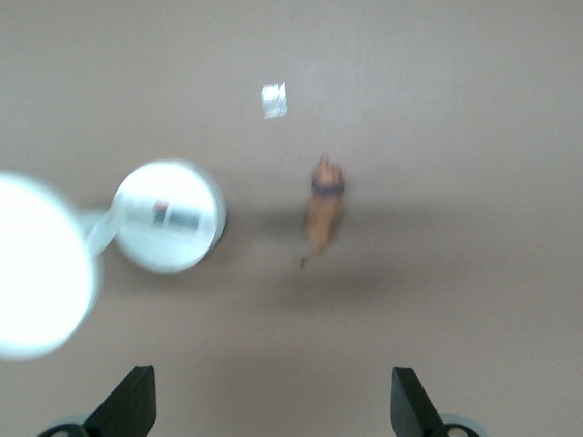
Guess how far the point at [239, 191] is from the lens.
Answer: 458 mm
Quick one: depth of the point at [234, 153]?
Answer: 451 mm
Which lies at a shorter distance from the camera: the point at [180, 331] or the point at [440, 87]?
Answer: The point at [440, 87]
For this image, determine the depth of the point at [560, 271].
Answer: 440 mm
